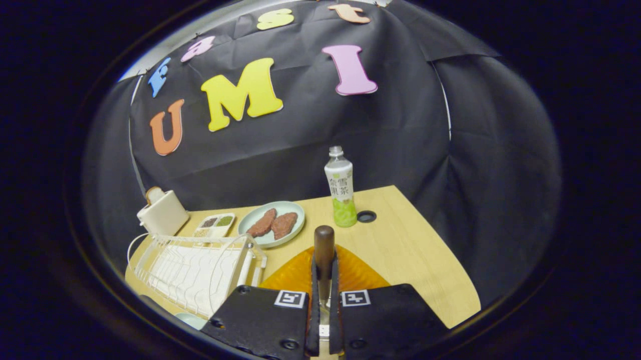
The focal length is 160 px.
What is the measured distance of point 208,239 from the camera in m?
0.302

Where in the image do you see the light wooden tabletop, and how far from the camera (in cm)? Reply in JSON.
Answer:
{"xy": [415, 255], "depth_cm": 26.0}

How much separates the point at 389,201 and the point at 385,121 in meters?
0.331

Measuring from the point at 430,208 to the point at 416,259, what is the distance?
0.547 m

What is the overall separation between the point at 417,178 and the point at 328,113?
1.543ft

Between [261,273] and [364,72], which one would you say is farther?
[364,72]

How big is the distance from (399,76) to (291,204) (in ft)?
2.231

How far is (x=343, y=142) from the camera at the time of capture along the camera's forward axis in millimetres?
564

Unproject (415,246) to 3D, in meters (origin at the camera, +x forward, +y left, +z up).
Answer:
(0.286, -0.196, -0.156)

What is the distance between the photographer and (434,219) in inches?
27.89

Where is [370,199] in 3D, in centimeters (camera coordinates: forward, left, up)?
(52.7, -15.2, -6.1)

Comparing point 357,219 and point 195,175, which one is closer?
point 357,219

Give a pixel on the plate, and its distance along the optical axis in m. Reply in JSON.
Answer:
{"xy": [289, 208], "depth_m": 0.496}

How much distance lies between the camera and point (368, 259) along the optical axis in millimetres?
280

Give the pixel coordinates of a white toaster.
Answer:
(163, 212)

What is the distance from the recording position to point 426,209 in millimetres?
680

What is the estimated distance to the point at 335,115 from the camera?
519 millimetres

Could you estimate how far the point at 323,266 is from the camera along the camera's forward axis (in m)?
0.110

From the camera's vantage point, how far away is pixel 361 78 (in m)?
0.447

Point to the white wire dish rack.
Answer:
(195, 267)

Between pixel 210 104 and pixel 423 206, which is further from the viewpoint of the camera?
pixel 423 206

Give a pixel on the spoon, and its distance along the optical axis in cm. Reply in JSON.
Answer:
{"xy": [324, 250], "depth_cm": 10.8}
